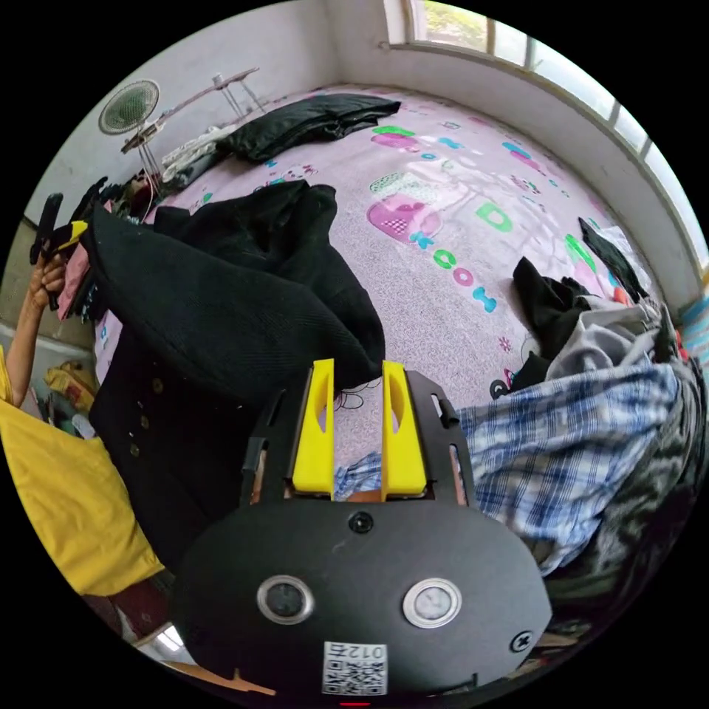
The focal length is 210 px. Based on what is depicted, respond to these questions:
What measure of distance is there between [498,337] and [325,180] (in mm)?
515

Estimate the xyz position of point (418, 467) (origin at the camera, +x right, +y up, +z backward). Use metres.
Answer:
(0.021, -0.036, -0.062)

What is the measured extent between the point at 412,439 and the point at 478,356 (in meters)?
0.279

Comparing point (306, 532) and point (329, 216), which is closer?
point (306, 532)

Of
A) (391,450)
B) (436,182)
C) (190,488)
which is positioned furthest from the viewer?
(436,182)

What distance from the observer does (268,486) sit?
0.182 feet

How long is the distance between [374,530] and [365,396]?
0.251 m

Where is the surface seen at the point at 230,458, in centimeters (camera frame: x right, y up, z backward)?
(-18.7, -14.6, -25.3)

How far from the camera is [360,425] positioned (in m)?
0.285

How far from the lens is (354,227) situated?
0.350 metres

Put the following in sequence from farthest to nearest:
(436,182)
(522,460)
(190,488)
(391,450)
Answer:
(436,182), (190,488), (522,460), (391,450)

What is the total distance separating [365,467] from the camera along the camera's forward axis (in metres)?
0.253

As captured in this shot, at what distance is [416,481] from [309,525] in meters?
0.035

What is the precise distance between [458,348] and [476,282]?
0.133 meters

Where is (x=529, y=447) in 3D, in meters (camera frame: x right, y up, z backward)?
(0.190, -0.096, -0.165)

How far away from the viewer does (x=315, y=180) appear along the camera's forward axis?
39.2cm

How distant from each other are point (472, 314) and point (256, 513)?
358mm

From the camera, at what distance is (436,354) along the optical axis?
295mm

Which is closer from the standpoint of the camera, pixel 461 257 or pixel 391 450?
pixel 391 450

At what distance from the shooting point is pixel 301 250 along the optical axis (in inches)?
10.50

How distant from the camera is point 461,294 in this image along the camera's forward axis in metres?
0.311

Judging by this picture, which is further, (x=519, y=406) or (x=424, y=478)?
(x=519, y=406)

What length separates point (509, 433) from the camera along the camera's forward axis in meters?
0.202
